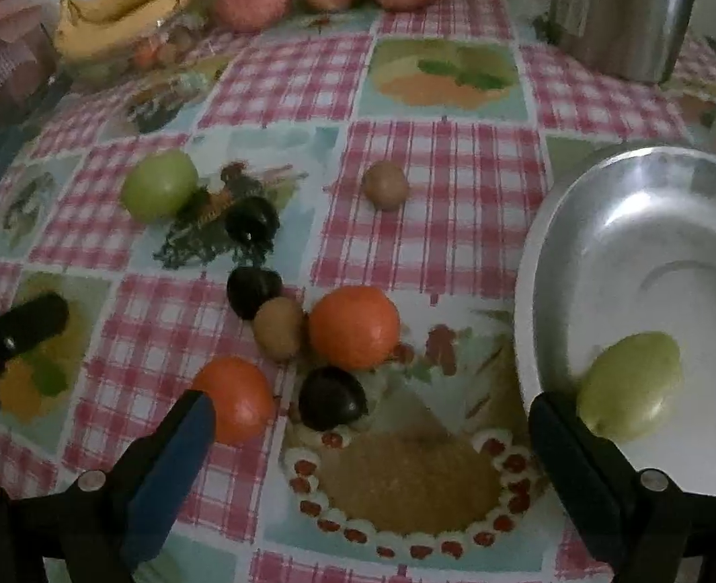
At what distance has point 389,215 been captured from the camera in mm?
214

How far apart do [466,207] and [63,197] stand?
0.32 m

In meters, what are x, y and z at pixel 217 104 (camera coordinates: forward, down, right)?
(0.291, -0.147, -0.113)

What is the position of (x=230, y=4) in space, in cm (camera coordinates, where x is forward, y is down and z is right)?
(32.5, -28.5, -13.0)

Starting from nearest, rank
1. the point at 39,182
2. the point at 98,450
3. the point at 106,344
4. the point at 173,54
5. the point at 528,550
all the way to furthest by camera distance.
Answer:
1. the point at 528,550
2. the point at 98,450
3. the point at 106,344
4. the point at 39,182
5. the point at 173,54

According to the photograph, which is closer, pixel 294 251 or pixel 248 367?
pixel 248 367

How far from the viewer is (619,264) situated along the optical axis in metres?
0.18

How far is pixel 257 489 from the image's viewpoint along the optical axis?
0.16 meters

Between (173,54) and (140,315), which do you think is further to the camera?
(173,54)

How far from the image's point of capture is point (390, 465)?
15.6 cm

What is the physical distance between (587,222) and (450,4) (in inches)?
11.84

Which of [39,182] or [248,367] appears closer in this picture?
[248,367]

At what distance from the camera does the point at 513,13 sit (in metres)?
0.32

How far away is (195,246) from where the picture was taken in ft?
0.74

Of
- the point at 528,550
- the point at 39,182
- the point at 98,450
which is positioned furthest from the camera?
the point at 39,182

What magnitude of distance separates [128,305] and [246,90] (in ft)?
0.63

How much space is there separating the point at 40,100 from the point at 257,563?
632mm

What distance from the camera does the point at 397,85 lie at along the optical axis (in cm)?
26.6

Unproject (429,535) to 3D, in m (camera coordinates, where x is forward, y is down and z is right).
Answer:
(0.139, 0.095, 0.027)

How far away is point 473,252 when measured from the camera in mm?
196

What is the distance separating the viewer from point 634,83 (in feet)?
0.81

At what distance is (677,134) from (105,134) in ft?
1.55

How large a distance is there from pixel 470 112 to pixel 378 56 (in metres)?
0.10
